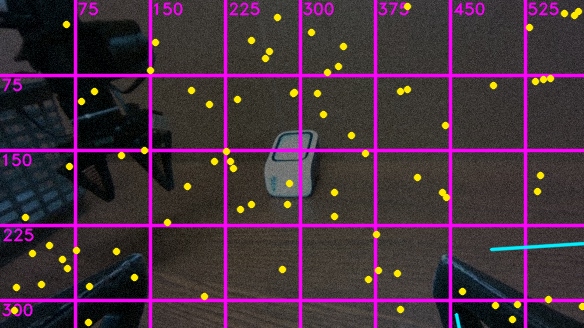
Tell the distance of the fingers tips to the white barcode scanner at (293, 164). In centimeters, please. The white barcode scanner at (293, 164) sits 43.9 centimeters from the gripper's fingertips.
